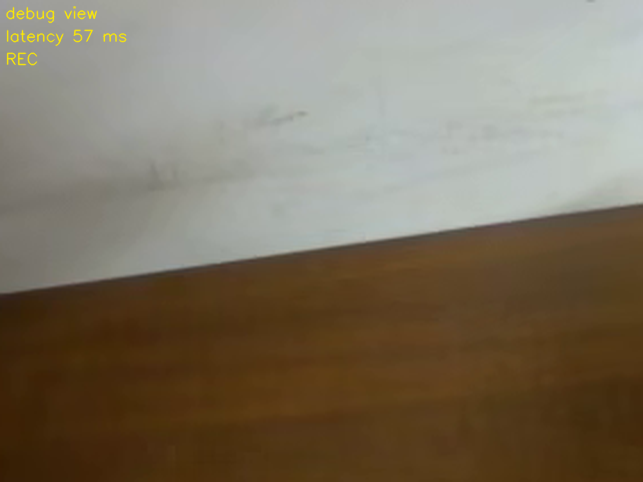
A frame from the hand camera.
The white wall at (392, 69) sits 473 millimetres from the camera.
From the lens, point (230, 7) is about 439 millimetres away.
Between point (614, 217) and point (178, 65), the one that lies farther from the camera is point (614, 217).
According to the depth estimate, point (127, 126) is 533 millimetres from the camera.
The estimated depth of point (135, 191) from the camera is 600 millimetres.
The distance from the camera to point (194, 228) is 643 millimetres.
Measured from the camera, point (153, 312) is 690 millimetres away.
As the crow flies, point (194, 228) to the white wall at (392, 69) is 247 millimetres.
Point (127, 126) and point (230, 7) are 134 millimetres apart.
